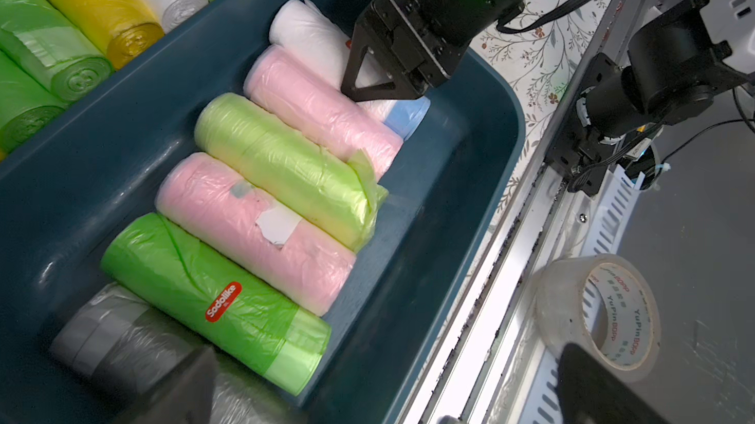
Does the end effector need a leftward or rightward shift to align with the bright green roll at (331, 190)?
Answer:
Left.
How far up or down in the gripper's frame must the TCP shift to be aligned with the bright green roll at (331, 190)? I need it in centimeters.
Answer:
The up/down move of the end effector in its own frame that lines it up with the bright green roll at (331, 190) is 3.6 centimeters down.
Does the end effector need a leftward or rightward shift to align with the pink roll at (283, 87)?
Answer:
Left.
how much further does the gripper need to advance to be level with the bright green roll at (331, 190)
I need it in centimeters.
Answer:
The bright green roll at (331, 190) is 14.7 centimeters ahead.
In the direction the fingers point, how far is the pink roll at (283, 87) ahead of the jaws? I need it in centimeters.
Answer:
Looks like 20.4 centimeters.
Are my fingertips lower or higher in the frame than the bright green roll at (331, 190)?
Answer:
In the frame, the fingertips appear lower than the bright green roll at (331, 190).
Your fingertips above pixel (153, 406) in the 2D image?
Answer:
Yes.
